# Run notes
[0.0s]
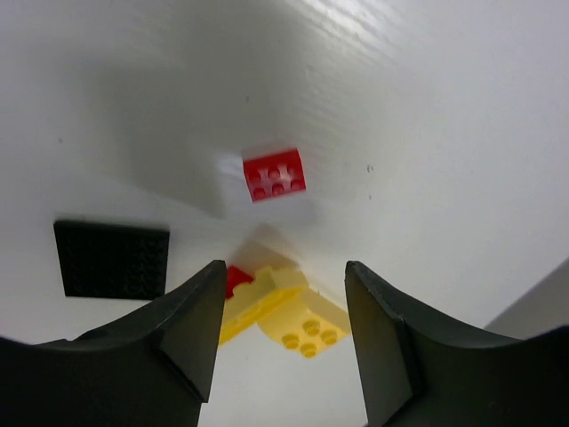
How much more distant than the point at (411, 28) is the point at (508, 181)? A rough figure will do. My estimate is 5 cm.
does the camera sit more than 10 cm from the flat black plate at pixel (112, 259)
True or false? true
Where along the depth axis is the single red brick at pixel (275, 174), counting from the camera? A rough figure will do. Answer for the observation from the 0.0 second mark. 14 cm or so.
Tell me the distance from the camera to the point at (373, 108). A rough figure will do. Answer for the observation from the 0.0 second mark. It's about 14 cm away.
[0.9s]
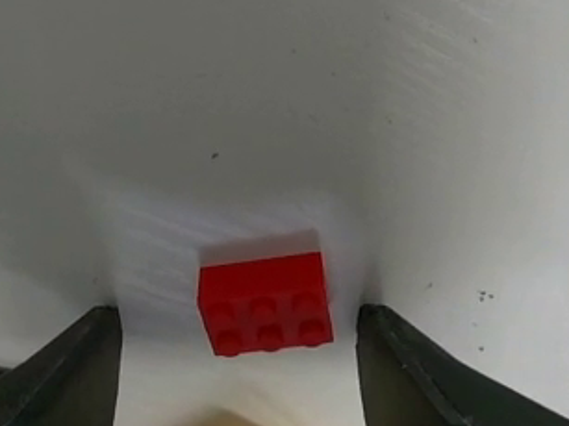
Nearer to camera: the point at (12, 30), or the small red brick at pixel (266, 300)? The point at (12, 30) is closer to the camera.
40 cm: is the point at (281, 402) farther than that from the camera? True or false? false
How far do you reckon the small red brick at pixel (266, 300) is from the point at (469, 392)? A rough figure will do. Close to 5 cm.
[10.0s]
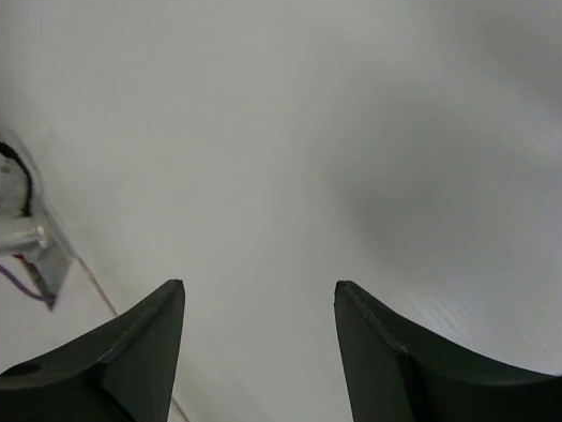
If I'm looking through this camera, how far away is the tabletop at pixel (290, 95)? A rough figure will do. 32 cm.
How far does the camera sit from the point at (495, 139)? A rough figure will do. Approximately 25 cm.
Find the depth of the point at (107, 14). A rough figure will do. The depth is 43 cm.
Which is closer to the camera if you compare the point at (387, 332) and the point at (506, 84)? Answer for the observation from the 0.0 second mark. The nearer one is the point at (387, 332).
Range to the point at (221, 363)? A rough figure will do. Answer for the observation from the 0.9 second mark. Estimated at 16 cm.
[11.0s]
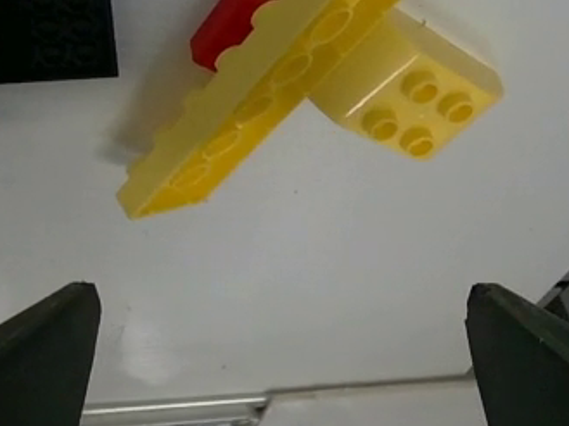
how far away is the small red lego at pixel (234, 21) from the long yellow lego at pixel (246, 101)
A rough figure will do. It's about 2 cm.
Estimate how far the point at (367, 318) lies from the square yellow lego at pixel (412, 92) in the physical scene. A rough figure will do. Roughly 17 cm.
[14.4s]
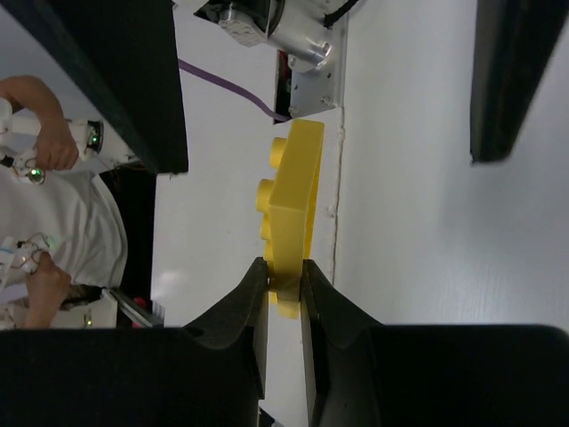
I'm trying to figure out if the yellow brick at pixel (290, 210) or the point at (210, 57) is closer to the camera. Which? Should be the yellow brick at pixel (290, 210).
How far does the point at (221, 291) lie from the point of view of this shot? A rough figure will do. 60 cm.
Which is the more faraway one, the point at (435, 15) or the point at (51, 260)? The more distant is the point at (51, 260).
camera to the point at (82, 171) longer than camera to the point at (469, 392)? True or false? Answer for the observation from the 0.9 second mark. true
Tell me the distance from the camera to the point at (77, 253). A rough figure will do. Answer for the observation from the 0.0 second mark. The camera is 16 cm from the point at (77, 253).
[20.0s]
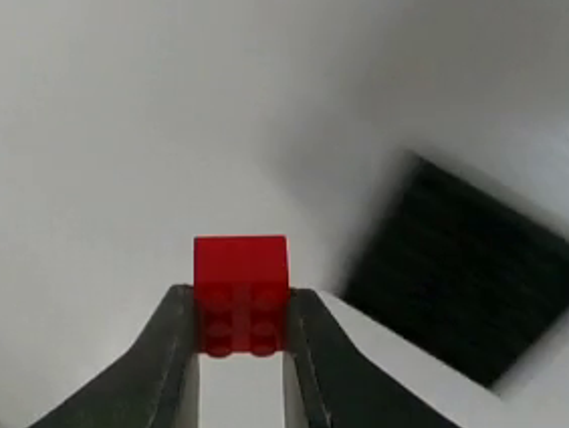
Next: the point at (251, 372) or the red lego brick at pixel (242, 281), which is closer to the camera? Going with the red lego brick at pixel (242, 281).
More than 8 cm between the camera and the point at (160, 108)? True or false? true
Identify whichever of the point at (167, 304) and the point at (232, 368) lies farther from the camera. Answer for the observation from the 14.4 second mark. The point at (167, 304).
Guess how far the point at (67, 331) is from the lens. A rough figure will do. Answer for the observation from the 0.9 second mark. 13 cm, roughly.
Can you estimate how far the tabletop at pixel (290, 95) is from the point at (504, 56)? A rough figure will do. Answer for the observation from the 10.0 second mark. approx 14 cm
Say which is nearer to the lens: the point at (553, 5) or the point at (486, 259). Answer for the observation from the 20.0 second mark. The point at (553, 5) is closer.
